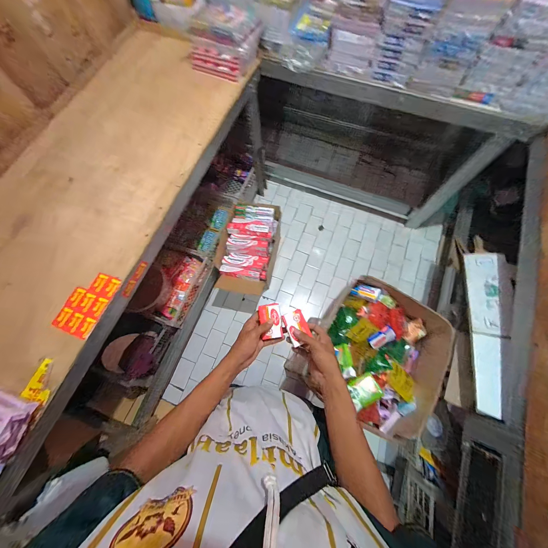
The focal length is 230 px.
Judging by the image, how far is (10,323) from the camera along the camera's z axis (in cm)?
68.6

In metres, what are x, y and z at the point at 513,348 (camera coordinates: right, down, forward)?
(0.703, 0.218, 0.683)

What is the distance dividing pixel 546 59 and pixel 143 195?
133.8 cm

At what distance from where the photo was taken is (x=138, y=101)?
875mm

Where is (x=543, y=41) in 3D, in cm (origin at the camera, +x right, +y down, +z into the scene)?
(77.0, -66.4, 66.3)

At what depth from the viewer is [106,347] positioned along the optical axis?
1075mm

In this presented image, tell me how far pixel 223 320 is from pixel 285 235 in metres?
0.697

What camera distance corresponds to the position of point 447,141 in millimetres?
1318

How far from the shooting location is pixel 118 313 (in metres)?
0.693

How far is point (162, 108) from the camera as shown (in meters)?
0.864

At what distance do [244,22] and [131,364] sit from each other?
1.497m

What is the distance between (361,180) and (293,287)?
0.975 m

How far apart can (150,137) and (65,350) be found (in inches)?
28.94

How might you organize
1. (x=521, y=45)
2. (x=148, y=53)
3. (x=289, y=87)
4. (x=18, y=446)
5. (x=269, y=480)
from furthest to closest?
(x=289, y=87) → (x=148, y=53) → (x=521, y=45) → (x=18, y=446) → (x=269, y=480)

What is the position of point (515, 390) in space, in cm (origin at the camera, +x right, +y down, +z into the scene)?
(64.8, 31.2, 62.3)

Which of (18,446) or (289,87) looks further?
(289,87)

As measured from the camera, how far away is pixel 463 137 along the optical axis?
1.257 meters

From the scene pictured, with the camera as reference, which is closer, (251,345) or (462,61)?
(251,345)

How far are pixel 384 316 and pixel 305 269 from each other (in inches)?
33.35

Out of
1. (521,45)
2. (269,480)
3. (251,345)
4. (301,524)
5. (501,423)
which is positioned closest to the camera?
(301,524)

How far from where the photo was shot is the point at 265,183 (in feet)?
5.377

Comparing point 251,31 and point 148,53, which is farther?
point 148,53

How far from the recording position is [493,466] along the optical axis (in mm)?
607
